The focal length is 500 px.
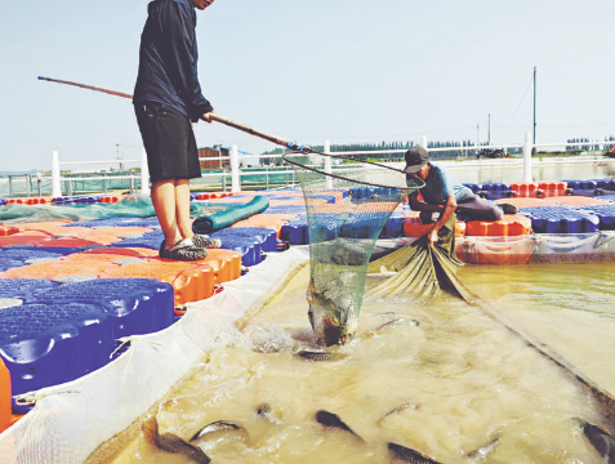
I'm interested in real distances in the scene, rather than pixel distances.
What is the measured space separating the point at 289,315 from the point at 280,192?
30.8 ft

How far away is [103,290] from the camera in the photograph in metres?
2.54

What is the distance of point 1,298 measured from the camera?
8.01ft

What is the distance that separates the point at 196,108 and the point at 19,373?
2.08 metres

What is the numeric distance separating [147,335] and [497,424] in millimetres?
1561

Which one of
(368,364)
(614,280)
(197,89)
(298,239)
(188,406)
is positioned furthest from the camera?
(298,239)

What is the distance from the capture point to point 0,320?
80.2 inches

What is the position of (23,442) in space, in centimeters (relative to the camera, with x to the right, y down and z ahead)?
(-83, 62, 154)

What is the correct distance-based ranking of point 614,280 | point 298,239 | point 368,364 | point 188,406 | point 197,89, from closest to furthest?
point 188,406
point 368,364
point 197,89
point 614,280
point 298,239

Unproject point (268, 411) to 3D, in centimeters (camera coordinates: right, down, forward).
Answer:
(-17, 79, 225)

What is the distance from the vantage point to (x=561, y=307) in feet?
12.9

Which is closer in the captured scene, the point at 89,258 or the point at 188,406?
the point at 188,406

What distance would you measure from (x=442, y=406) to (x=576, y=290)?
2.84 metres

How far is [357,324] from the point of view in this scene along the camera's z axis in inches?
128

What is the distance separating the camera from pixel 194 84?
3.26m

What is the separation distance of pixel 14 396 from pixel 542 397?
213 centimetres

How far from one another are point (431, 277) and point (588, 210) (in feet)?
10.2

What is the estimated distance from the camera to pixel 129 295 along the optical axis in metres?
2.42

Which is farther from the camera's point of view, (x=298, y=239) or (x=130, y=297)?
(x=298, y=239)

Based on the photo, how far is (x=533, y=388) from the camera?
2.40m

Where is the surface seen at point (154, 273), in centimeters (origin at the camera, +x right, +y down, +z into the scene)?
(-91, 25, 305)

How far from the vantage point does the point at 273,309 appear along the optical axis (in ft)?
13.2

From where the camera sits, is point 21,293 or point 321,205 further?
point 321,205
